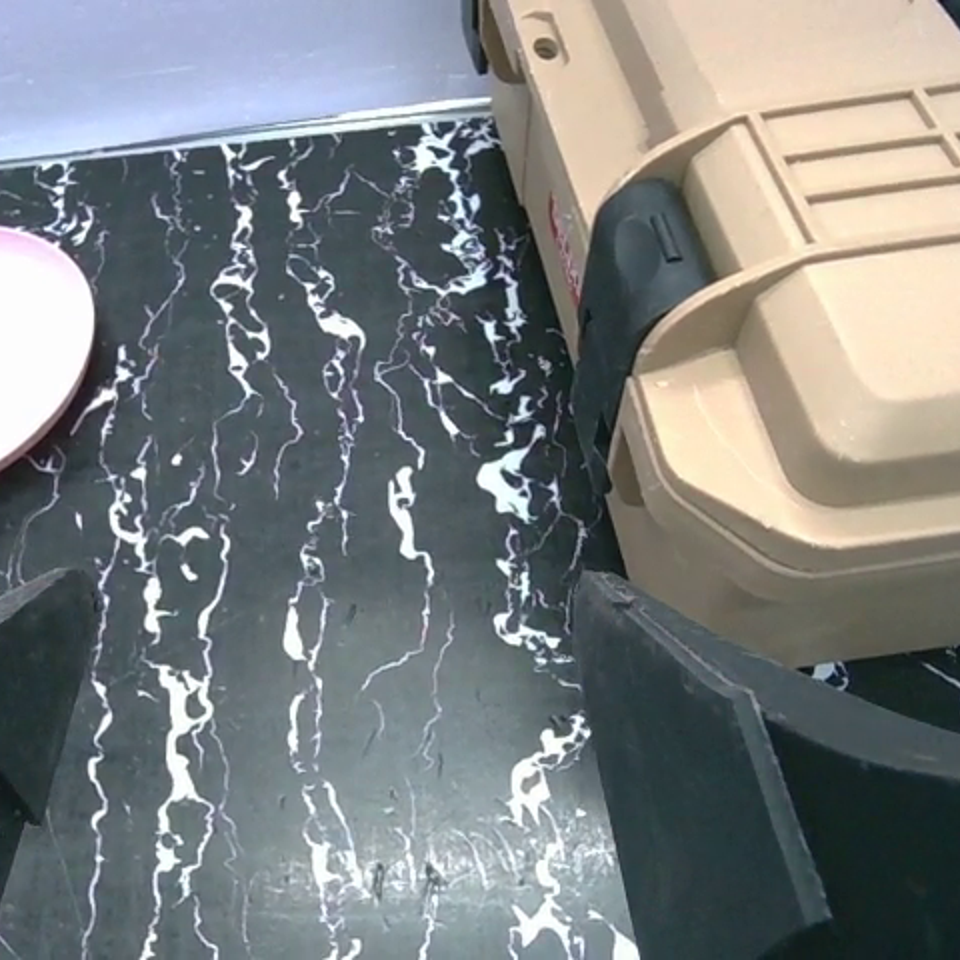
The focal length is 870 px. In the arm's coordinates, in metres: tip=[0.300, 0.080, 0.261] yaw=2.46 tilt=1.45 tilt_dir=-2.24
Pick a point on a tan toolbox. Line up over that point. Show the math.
Tan toolbox: pixel (891, 211)
Spot straight below the gripper: (414, 854)
Gap right in the picture ≈ 0.142 m
Gap up in the picture ≈ 0.114 m
Picture right, in the arm's axes = (cos(yaw), sin(yaw)) = (cos(2.46), sin(2.46)) = (-0.777, 0.630)
Picture up, in the arm's axes = (-sin(yaw), cos(yaw)) = (-0.630, -0.777)
Move = gap right × picture right + gap up × picture up = 0.142 × (-0.777, 0.630) + 0.114 × (-0.630, -0.777) = (-0.182, 0.001) m
Goal = tip + move = (0.300, 0.080) + (-0.182, 0.001) = (0.118, 0.081) m
Distance to move = √((-0.182)² + 0.001²) = 0.182 m
Lined up to begin with (within 0.02 m)? 0.182 ≥ 0.02, so no
